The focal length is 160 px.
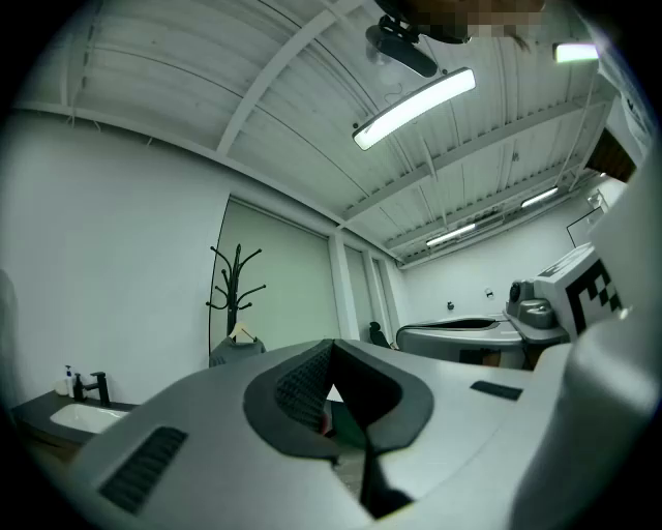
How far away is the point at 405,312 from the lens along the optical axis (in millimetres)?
3732

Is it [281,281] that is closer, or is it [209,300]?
[209,300]

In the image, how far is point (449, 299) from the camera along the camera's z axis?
11.907 ft

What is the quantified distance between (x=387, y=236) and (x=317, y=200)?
2001mm

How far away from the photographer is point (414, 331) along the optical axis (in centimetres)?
11.2

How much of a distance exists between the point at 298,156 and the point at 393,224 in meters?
2.197

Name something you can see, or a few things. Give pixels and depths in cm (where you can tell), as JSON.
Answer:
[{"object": "pale hanger", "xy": [242, 333]}, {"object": "black coat rack", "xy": [235, 285], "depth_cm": 81.1}]

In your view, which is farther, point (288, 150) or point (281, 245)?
point (281, 245)

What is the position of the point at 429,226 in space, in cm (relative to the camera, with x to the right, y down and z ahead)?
(211.5, -82.2, 299.2)

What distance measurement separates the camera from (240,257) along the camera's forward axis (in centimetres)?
136.5

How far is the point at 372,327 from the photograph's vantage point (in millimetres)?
2357

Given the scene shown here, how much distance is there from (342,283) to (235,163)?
1917mm

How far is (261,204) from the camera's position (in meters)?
1.659

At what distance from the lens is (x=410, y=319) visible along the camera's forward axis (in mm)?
3859

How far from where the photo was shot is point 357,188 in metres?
2.047

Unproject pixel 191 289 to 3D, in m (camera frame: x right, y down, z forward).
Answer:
(-0.960, 0.173, 0.854)

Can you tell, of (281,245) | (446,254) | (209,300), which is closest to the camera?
(209,300)

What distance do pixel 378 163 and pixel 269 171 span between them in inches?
50.43
